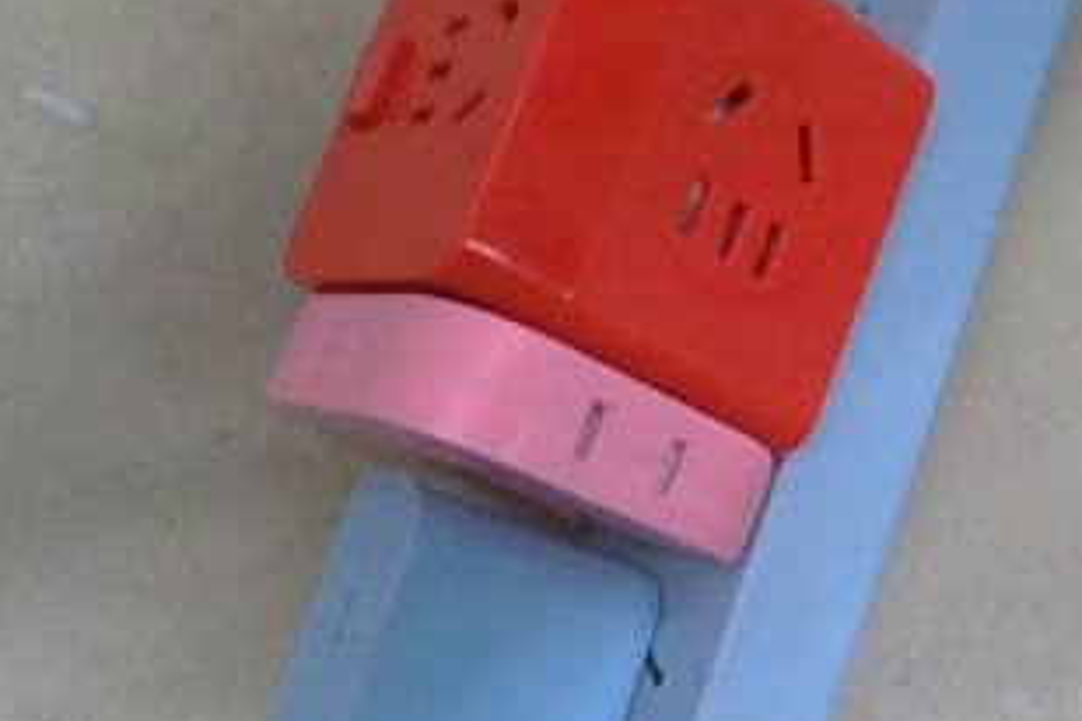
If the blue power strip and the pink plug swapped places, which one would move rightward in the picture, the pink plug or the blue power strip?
the pink plug
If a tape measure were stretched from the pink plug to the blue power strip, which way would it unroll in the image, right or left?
right
